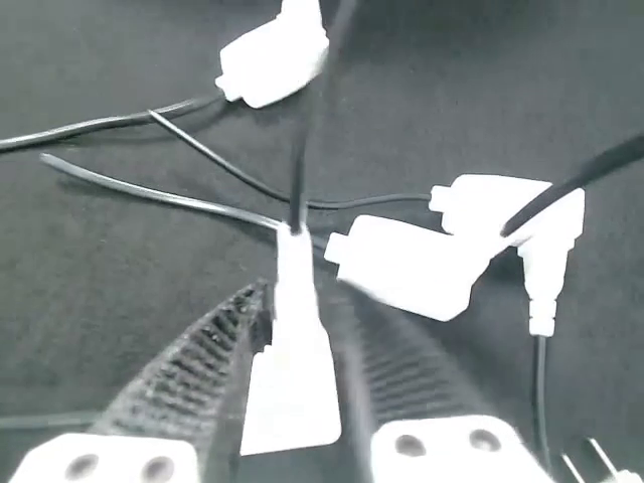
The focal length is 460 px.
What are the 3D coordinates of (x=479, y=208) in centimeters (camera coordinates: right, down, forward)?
(6.4, -1.0, 17.9)

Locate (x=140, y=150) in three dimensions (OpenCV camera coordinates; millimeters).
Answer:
(-81, -39, 211)

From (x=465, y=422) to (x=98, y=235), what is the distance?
167 millimetres

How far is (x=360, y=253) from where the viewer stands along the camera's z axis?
0.18 meters

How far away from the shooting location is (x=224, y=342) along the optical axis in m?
0.10

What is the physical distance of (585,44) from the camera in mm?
248

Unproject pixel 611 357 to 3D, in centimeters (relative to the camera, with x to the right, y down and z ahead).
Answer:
(11.7, 4.9, 18.1)

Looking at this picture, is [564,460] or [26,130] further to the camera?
[26,130]

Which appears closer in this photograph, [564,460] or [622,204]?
[564,460]

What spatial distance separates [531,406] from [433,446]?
120mm

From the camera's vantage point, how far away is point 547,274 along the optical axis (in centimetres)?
17.7

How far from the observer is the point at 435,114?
0.23 m

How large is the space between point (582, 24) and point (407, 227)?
175 millimetres

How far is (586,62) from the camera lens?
0.24m

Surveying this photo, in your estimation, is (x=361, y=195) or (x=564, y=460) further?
(x=361, y=195)

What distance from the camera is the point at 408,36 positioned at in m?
0.25

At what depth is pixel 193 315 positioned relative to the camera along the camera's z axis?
0.18 meters

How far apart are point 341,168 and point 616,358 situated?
0.14 metres

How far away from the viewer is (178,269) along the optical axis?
0.19 meters

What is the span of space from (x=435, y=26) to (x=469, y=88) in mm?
44

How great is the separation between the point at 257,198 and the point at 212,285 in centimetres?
4.4
